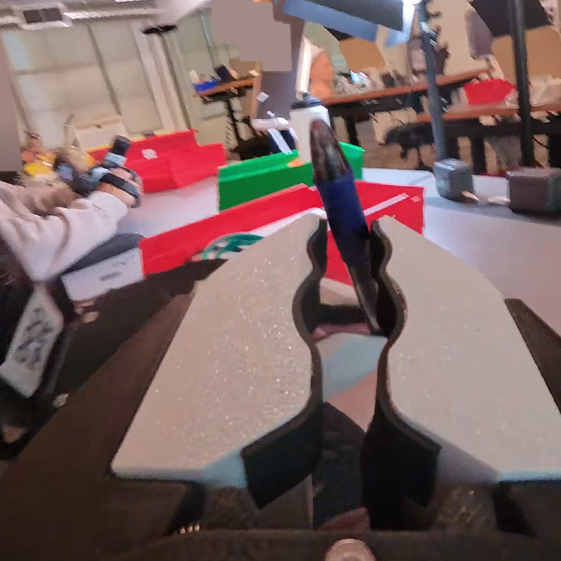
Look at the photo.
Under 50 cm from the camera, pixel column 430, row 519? Yes.
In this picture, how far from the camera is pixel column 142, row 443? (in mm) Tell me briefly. Measured from the camera, pixel column 142, row 443 is 72 mm away.
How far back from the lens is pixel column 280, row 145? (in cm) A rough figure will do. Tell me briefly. The distance from the camera to pixel column 280, row 145 is 144 cm.
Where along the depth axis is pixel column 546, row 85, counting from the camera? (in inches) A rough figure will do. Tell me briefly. The z-distance from the camera to pixel column 546, row 85 is 71 in.
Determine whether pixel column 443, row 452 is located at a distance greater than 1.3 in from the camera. Yes.
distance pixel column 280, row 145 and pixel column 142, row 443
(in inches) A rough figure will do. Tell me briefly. Measured point to point, pixel column 280, row 145 and pixel column 142, row 443 are 57 in apart.
